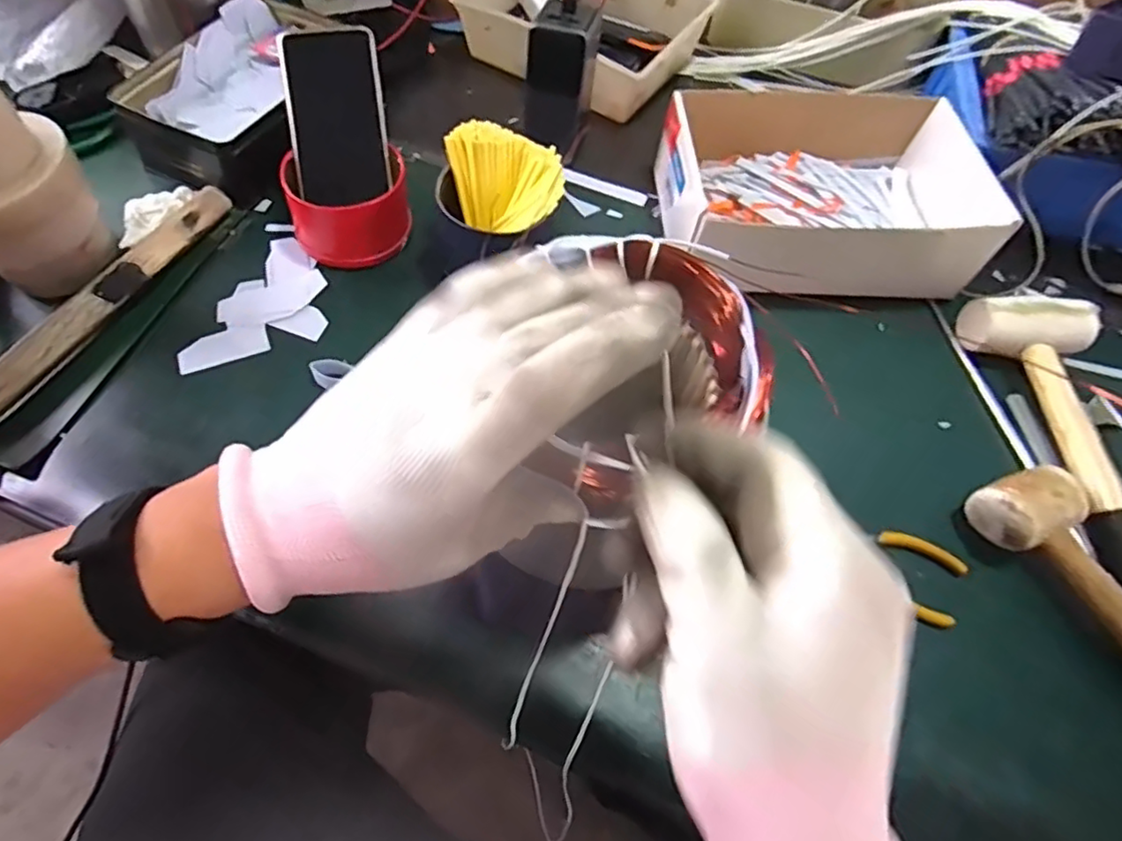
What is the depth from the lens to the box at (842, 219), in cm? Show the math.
Opposite edges: (654, 186), (1013, 200)
Real size across the line of sight ≈ 31.3 cm
Size in the image = √((1013 − 654)² + (200 − 186)²) = 359 px
Focal length ≈ 610 px
Depth = focal length × real size / size in the image = 610 × 31.3 / 359 = 53.2 cm
